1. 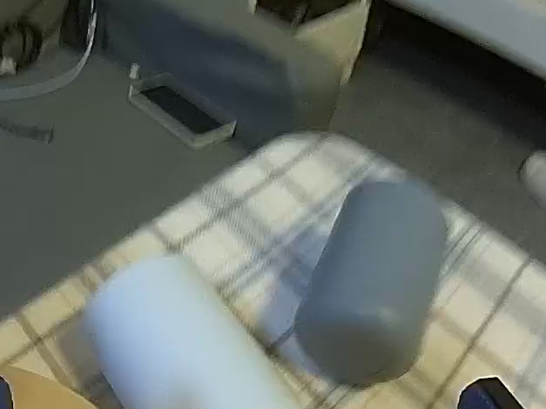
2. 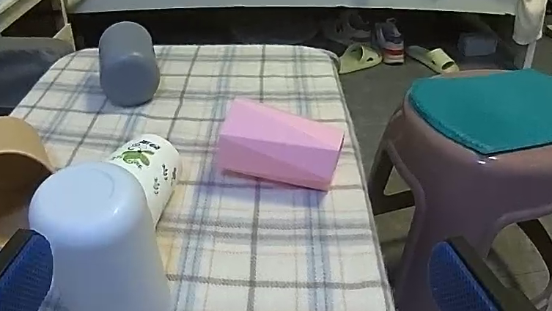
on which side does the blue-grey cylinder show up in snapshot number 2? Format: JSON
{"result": "left"}
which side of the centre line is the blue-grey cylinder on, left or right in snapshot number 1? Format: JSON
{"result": "right"}
